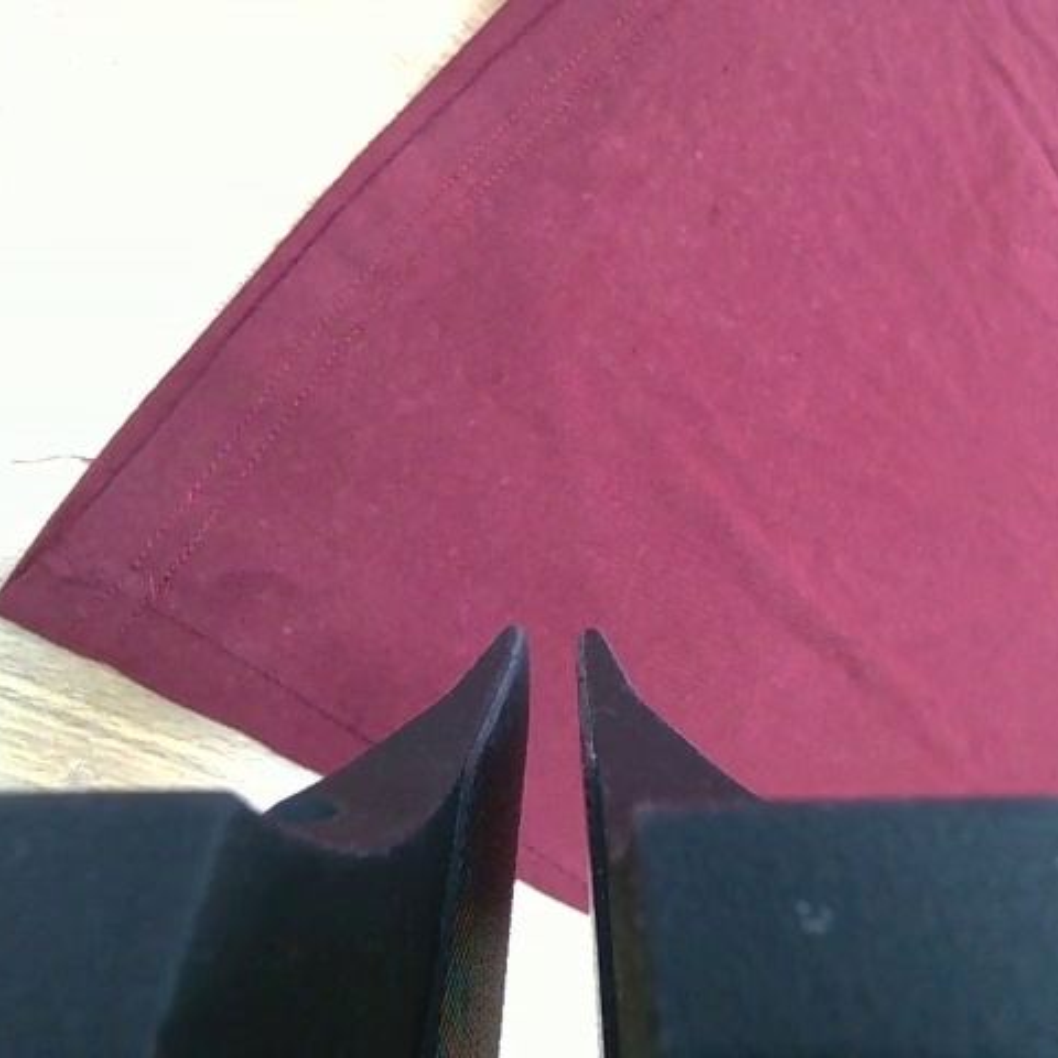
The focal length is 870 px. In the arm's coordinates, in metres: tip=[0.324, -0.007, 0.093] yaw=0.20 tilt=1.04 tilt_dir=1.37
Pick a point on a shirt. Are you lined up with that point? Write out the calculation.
Shirt: pixel (757, 397)
Where the gripper would land, going straight down: (390, 627)
Error right in the picture ~ 0.121 m
Error up in the picture ~ 0.070 m
Picture right, in the arm's axes = (cos(yaw), sin(yaw)) = (cos(0.20), sin(0.20)) = (0.980, 0.199)
Picture up, in the arm's axes = (-sin(yaw), cos(yaw)) = (-0.199, 0.980)
Move = error right * picture right + error up * picture up = 0.121 * (0.980, 0.199) + 0.070 * (-0.199, 0.980) = (0.105, 0.093) m
Target = tip + move = (0.324, -0.007) + (0.105, 0.093) = (0.429, 0.086) m
Distance to move = sqrt(0.105**2 + 0.093**2) = 0.140 m
Lined up (within 0.02 m)? 0.140 >= 0.02, so no
